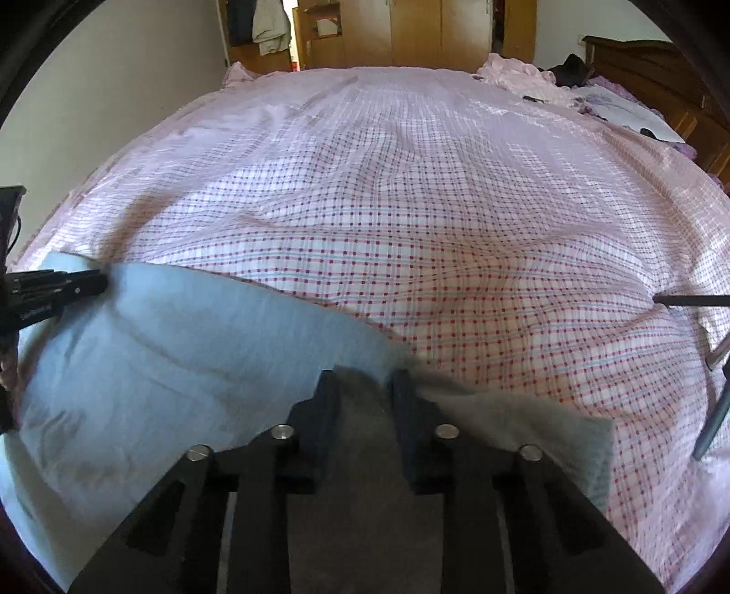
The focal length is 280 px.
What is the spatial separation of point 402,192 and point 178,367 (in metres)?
0.185

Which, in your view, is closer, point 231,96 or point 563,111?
point 563,111

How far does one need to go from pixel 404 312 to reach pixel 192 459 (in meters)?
0.109

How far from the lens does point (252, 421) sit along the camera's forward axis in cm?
10.5

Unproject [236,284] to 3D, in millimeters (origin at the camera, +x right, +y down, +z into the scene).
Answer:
(-71, -11, 146)

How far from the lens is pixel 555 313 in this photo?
127mm

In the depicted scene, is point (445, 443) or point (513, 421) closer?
point (445, 443)

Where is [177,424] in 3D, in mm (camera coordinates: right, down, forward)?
(-88, 56, 102)

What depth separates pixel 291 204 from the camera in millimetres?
192

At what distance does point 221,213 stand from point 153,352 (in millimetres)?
124

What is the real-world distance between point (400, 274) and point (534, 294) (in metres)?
0.077

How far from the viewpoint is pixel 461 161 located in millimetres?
225

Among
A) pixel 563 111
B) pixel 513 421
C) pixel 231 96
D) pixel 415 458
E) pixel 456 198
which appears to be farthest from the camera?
pixel 231 96

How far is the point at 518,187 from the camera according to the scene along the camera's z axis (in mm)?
201

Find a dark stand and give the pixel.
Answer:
(711, 365)

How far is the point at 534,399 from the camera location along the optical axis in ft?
0.334

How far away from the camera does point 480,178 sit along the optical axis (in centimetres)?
20.7

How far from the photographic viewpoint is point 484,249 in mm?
156
